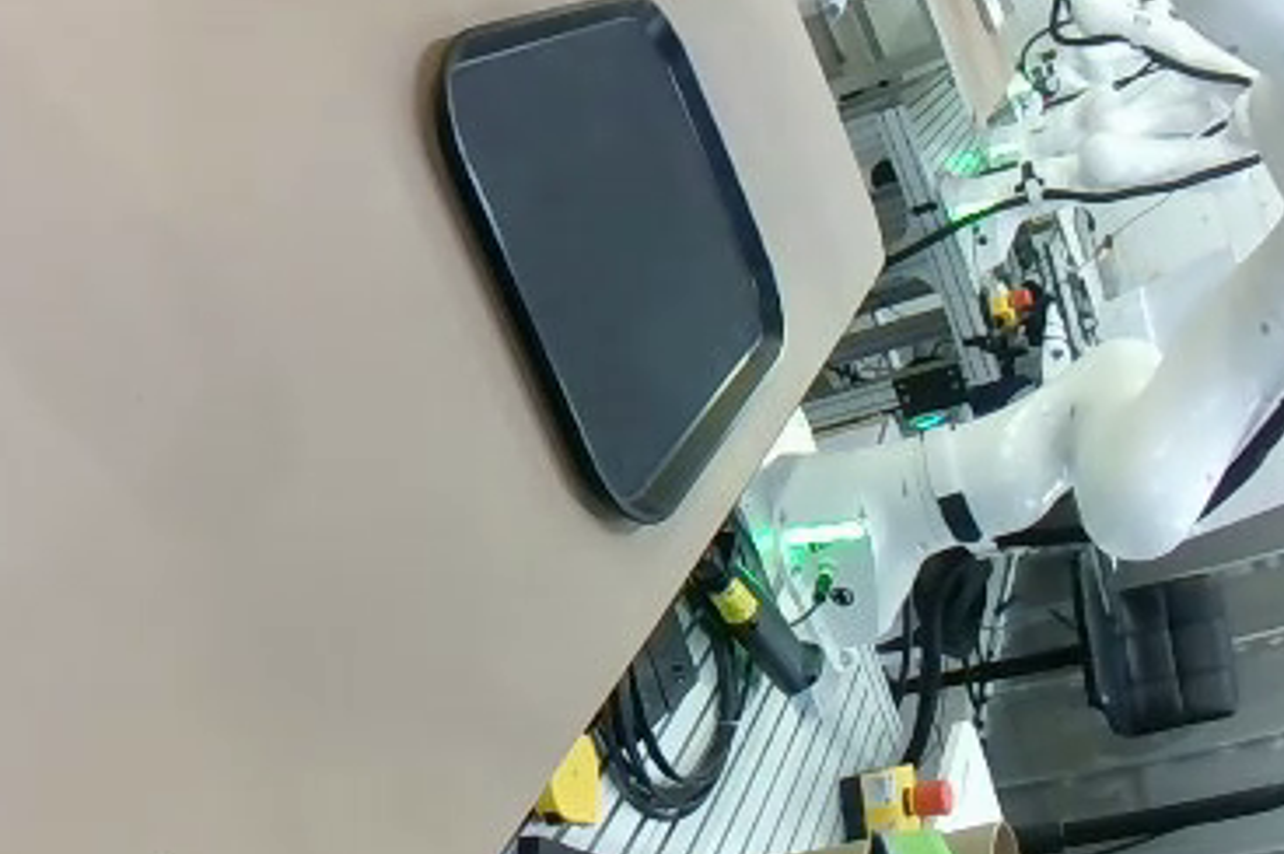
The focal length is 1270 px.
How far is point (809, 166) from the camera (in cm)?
106.7
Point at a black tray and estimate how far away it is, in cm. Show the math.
Pixel: (582, 148)
Edges: (528, 18), (713, 456)
Span in the image = sqrt((713 - 528)**2 + (456 - 18)**2) = 475 px
Actual span ~ 26.4 cm
Distance from the camera = focal length * actual span / span in the image = 1270 * 26.4 / 475 = 70.6 cm
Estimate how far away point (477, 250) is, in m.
0.576
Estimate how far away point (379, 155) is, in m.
0.526
